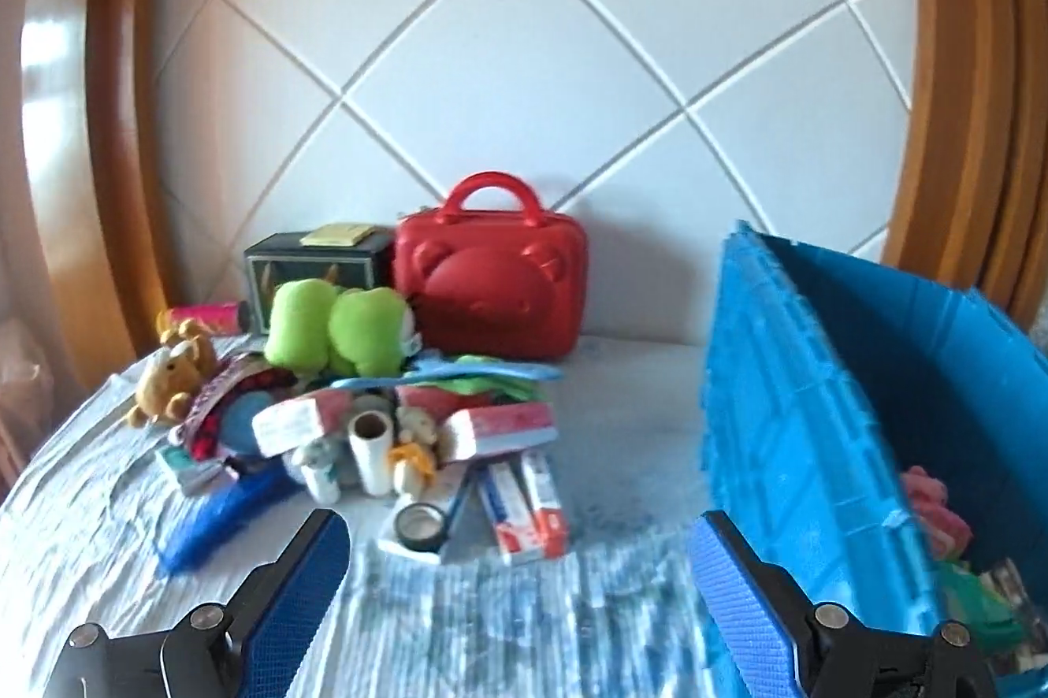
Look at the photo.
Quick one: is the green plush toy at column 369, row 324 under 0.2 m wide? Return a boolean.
True
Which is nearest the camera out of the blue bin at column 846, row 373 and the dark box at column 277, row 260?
The blue bin
